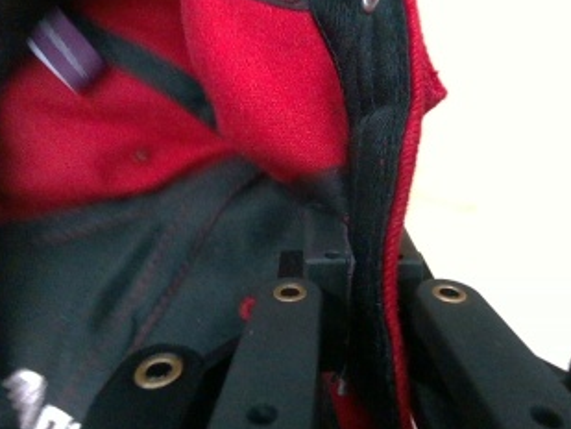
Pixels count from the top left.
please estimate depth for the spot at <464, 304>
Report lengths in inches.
2.7 inches

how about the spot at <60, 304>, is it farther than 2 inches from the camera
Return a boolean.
true

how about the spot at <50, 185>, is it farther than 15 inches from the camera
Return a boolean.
false

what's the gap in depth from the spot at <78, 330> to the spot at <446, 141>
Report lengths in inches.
2.6 inches

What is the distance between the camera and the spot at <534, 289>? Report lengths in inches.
6.6 inches

